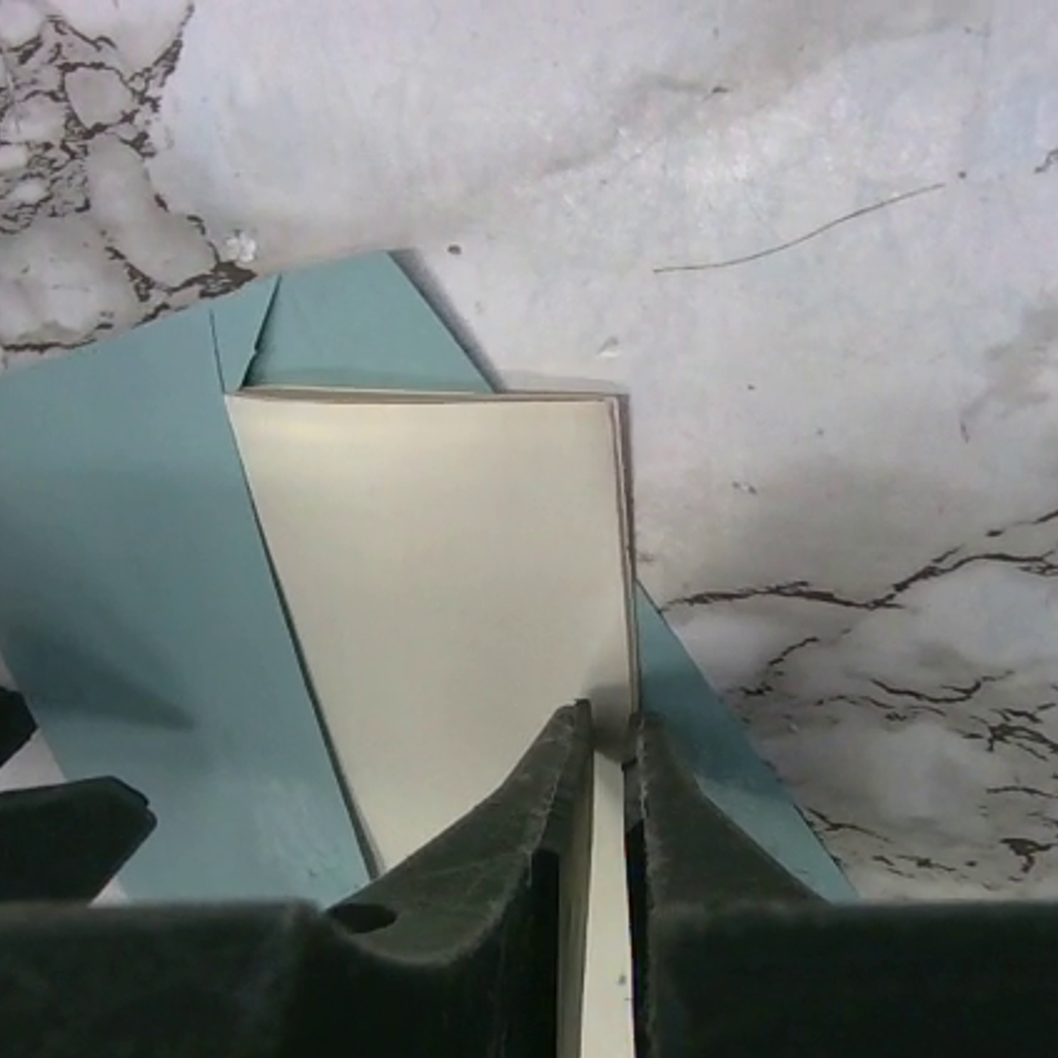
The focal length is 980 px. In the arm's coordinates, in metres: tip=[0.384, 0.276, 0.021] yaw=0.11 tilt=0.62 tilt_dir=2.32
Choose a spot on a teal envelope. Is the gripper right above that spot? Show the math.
Teal envelope: pixel (81, 480)
Going straight down, the gripper lands at: (625, 721)
Gap right in the picture ≈ -0.105 m
Gap up in the picture ≈ 0.031 m
Picture right, in the arm's axes = (cos(yaw), sin(yaw)) = (cos(0.11), sin(0.11)) = (0.994, 0.110)
Picture up, in the arm's axes = (-sin(yaw), cos(yaw)) = (-0.110, 0.994)
Move = gap right · picture right + gap up · picture up = -0.105 · (0.994, 0.110) + 0.031 · (-0.110, 0.994) = (-0.108, 0.019) m
New position = tip + move = (0.384, 0.276) + (-0.108, 0.019) = (0.276, 0.295) m
Length of the move = √((-0.108)² + 0.019²) = 0.110 m
Lined up (within 0.02 m)? 0.110 ≥ 0.02, so no
